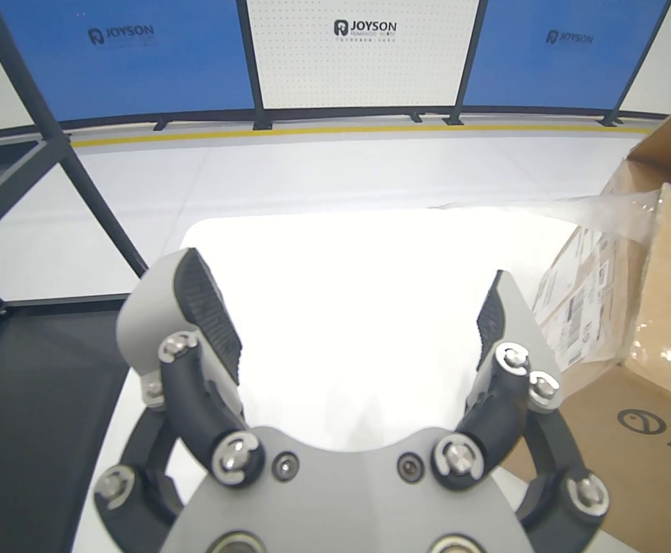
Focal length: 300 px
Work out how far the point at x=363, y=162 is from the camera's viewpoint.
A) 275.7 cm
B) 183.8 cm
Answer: B
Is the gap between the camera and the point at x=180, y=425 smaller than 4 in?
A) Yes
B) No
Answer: A
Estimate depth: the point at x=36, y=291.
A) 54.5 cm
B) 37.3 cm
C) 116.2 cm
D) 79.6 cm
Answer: C
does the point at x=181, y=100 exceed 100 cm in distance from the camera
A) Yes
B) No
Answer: A
